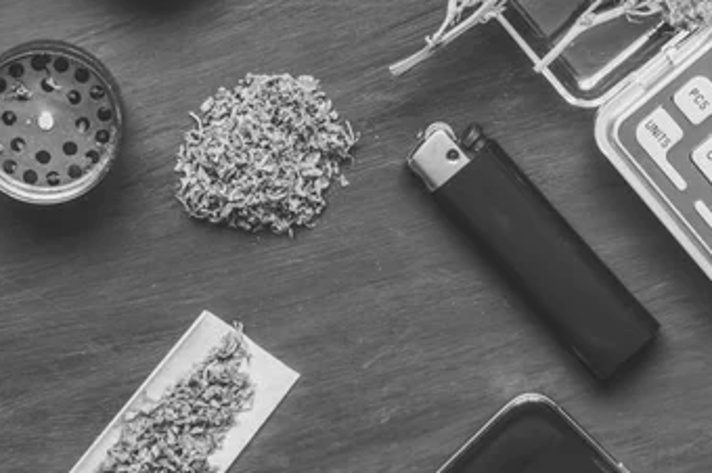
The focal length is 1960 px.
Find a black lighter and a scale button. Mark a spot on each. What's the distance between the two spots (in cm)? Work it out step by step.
Black lighter: pixel (532, 248), depth ≈ 50.0 cm
Scale button: pixel (660, 141), depth ≈ 48.8 cm
Difference in the image plane ≈ 4.1 cm
Depth difference = 50.0 - 48.8 = 1.2 cm
Total distance = √(difference in the image plane² + depth difference²) = √(4.1² + 1.2²) = 4.3 cm
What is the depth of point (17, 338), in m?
0.511
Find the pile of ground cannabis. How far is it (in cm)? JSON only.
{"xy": [176, 434], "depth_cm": 50.6}
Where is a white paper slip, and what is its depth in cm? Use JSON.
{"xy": [151, 390], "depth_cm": 51.0}
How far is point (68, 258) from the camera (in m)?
0.509
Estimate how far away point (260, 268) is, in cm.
51.0
